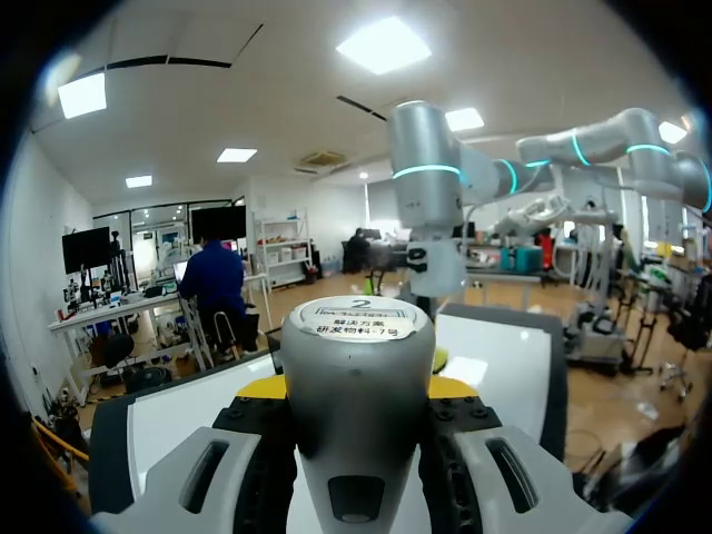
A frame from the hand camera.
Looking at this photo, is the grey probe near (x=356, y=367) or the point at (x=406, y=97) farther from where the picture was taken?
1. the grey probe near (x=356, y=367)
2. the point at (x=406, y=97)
2
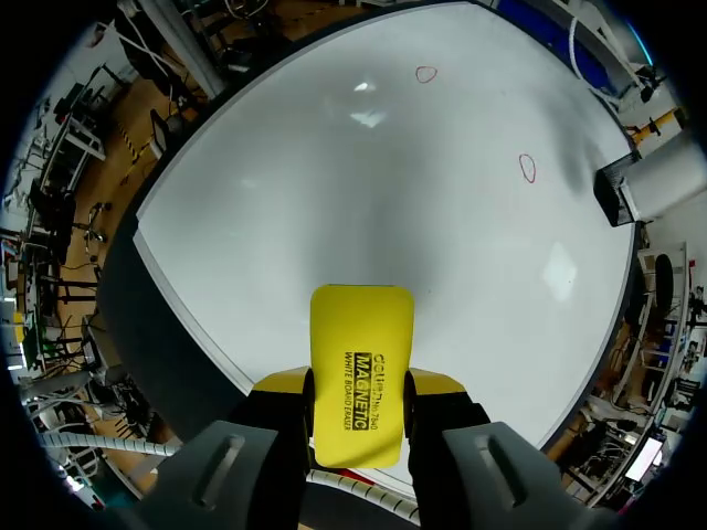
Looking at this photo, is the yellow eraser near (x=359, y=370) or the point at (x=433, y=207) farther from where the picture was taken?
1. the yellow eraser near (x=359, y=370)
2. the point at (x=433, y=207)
2
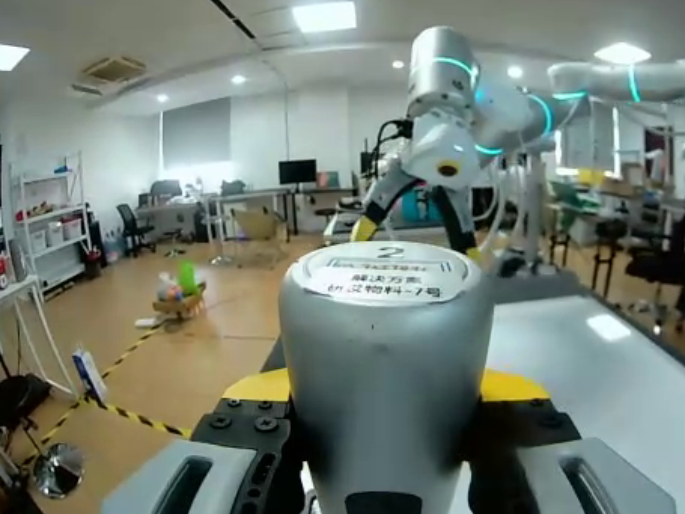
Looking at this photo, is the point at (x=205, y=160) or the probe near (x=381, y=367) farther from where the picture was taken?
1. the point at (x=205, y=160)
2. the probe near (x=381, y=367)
1
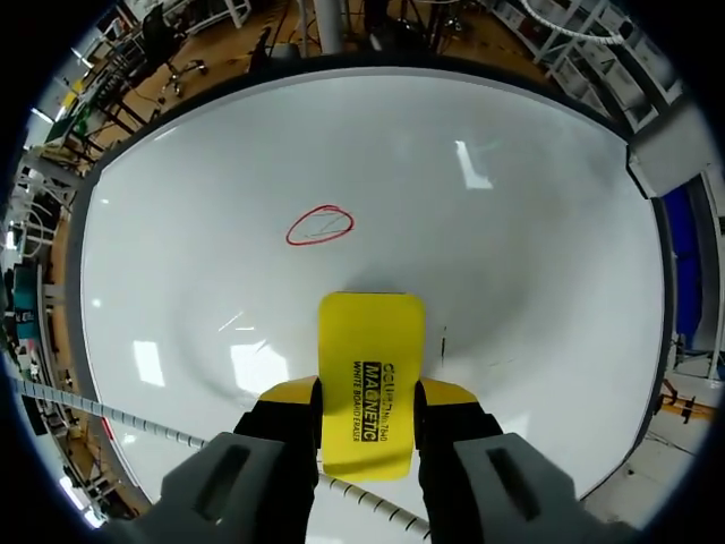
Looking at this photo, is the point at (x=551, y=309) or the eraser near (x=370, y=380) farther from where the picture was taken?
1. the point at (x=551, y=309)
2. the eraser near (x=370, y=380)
1
